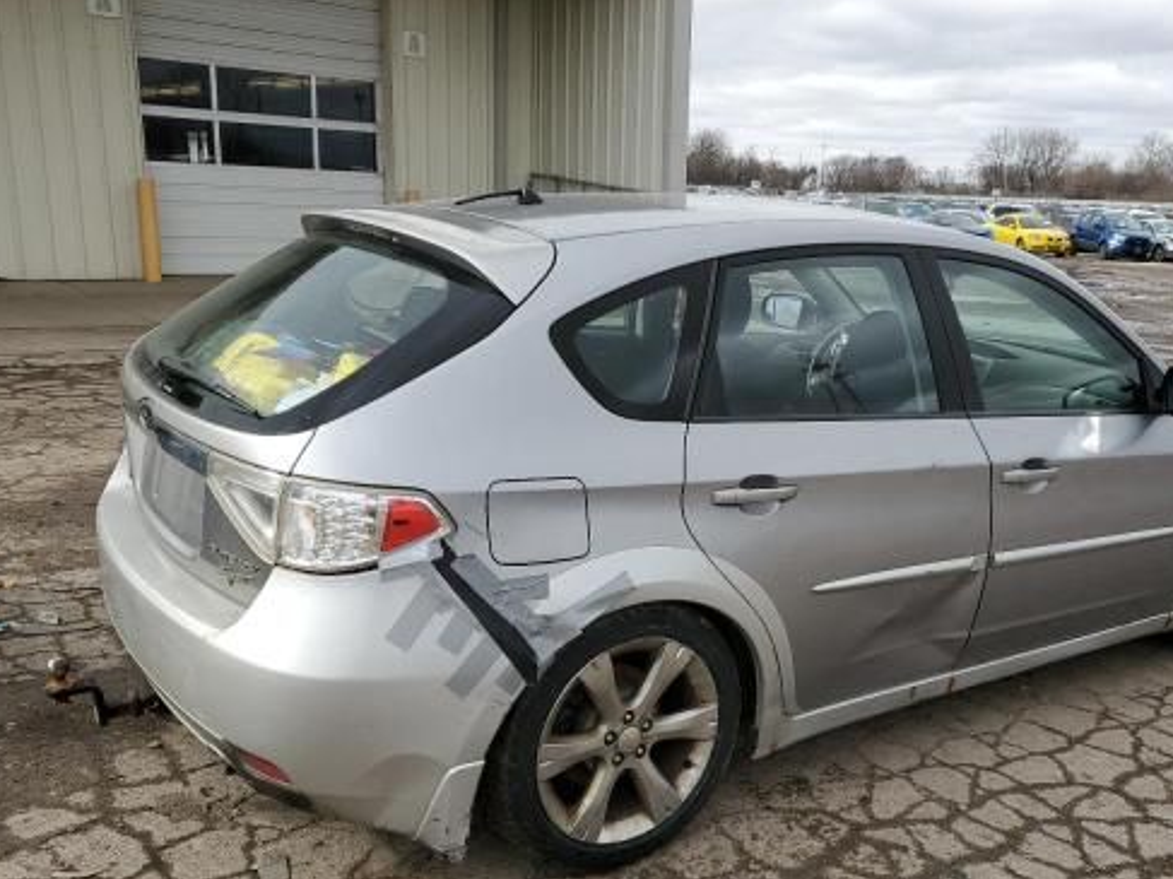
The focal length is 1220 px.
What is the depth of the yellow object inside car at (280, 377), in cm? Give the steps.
Edges: (218, 354), (347, 377)
Actual span ≈ 29.7 cm
Span in pixels = √((347 - 218)² + (377 - 354)²) = 131 px
Distance from the camera = focal length · actual span / span in pixels = 1220 · 29.7 / 131 = 276.6 cm
